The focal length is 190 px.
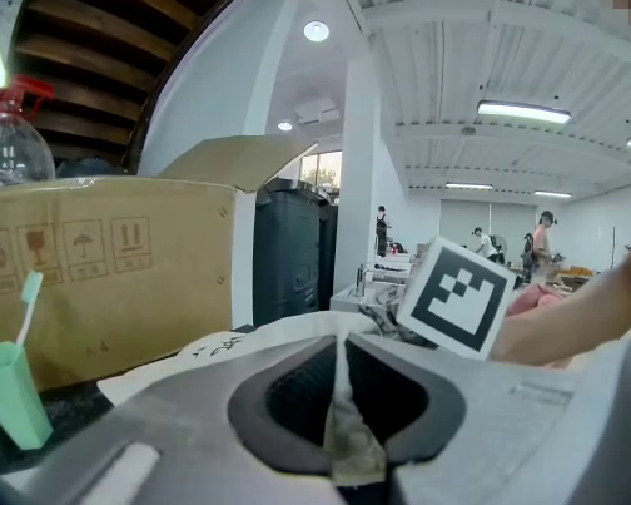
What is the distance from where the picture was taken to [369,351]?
0.087 metres

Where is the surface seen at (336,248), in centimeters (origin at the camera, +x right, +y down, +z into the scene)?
(14.2, -2.5, 128.7)

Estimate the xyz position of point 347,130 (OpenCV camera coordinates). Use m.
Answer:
(0.220, -0.886, 1.201)

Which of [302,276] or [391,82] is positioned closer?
[302,276]

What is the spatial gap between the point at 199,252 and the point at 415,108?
285.3cm

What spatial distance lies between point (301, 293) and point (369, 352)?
0.919 m

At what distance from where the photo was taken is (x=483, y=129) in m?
1.659

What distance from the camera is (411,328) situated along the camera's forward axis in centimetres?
10.2

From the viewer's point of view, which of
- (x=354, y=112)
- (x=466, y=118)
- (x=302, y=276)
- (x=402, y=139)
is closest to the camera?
(x=302, y=276)

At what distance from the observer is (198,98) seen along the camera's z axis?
2.495ft

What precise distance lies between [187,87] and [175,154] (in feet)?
1.890

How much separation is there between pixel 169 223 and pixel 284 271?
678 mm

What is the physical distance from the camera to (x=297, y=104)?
322.2cm

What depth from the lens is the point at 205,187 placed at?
10.11 inches

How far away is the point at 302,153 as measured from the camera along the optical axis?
40.3cm

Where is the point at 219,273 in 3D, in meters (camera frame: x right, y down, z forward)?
(-0.171, 0.039, 0.322)

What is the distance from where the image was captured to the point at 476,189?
11.410 feet

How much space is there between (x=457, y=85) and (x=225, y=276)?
257.8 centimetres

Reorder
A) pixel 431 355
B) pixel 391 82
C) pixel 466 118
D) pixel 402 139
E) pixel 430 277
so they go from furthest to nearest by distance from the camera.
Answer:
pixel 402 139, pixel 466 118, pixel 391 82, pixel 430 277, pixel 431 355

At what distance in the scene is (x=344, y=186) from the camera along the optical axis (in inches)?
48.50

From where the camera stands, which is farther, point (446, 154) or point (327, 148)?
point (327, 148)

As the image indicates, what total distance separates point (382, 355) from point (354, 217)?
1189mm
